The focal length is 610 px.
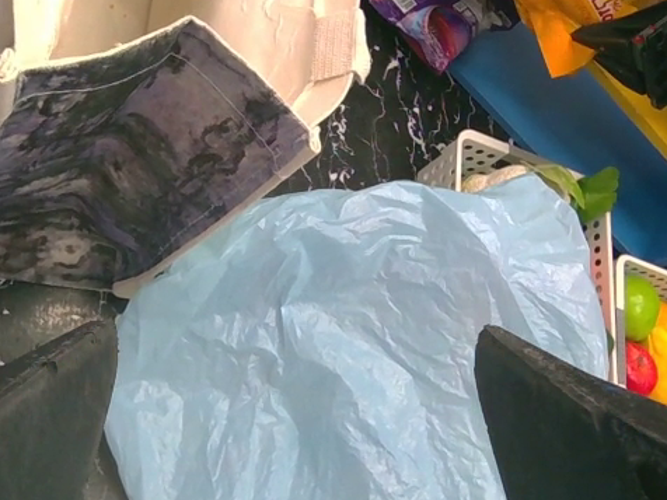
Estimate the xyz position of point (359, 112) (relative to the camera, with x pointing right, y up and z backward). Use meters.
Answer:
(0.027, 0.146, -0.653)

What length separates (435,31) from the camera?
2.208 feet

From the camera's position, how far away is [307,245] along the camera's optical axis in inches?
16.16

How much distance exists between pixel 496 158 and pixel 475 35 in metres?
0.17

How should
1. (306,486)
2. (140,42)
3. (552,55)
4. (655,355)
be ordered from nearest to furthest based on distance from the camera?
(140,42), (306,486), (552,55), (655,355)

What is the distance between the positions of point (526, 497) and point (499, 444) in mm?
16

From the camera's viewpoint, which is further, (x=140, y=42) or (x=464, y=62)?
(x=464, y=62)

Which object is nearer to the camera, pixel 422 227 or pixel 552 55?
pixel 422 227

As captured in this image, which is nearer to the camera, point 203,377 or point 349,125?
point 203,377

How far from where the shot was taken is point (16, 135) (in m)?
0.25

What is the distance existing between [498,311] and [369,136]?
0.942 ft

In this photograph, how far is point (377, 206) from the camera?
426 millimetres

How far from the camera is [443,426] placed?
43.4 cm

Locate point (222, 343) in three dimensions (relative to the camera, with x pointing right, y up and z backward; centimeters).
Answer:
(-7.9, -6.7, -42.6)

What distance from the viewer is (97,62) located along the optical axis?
8.32 inches

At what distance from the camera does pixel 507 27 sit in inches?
28.47

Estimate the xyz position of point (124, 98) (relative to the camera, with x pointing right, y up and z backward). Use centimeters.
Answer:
(-9.5, 6.9, -27.2)

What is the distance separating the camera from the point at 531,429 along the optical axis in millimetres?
115

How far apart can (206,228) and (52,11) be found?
14.4 centimetres

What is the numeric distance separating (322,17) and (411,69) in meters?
0.41

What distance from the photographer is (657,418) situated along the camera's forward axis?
3.55 inches

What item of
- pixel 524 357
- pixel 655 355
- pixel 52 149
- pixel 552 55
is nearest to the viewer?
pixel 524 357

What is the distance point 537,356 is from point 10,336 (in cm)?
42.6
